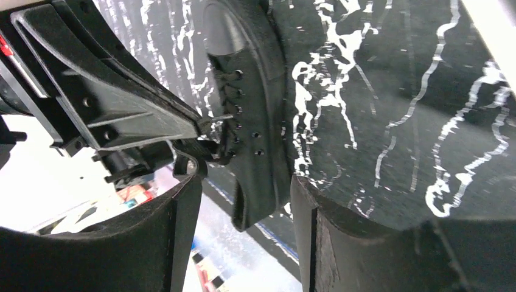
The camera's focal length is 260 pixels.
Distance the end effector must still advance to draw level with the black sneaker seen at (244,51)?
Something like 12.8cm.

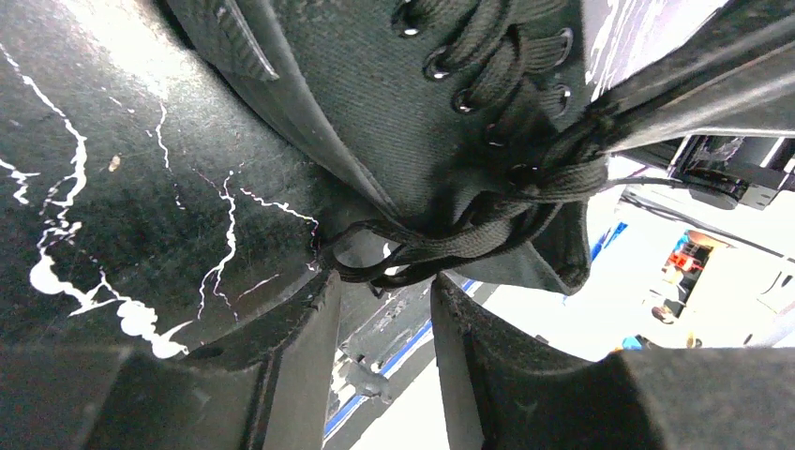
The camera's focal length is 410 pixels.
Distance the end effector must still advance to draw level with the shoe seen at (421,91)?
Something like 0.8cm.

